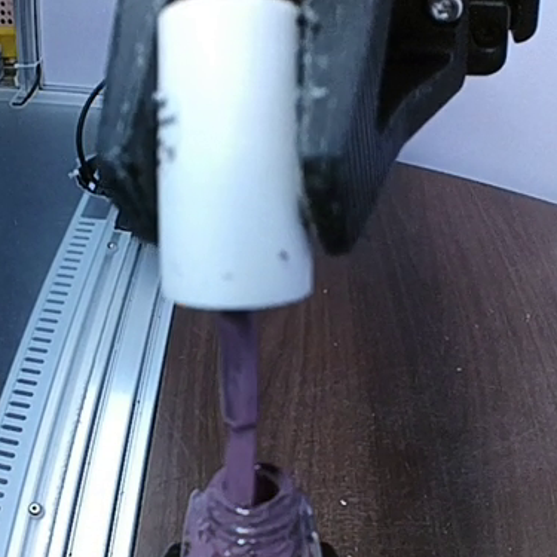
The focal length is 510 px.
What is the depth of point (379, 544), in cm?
35.0
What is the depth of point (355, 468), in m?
0.391
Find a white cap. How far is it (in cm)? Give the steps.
Location: (235, 250)
Edges: (160, 153), (298, 149)
Apparent span = √((298 − 160)² + (153 − 149)²) = 138 px
True span ≈ 1.3 cm
Depth = focal length × true span / apparent span = 510 × 1.3 / 138 = 4.8 cm
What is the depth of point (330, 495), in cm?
37.4
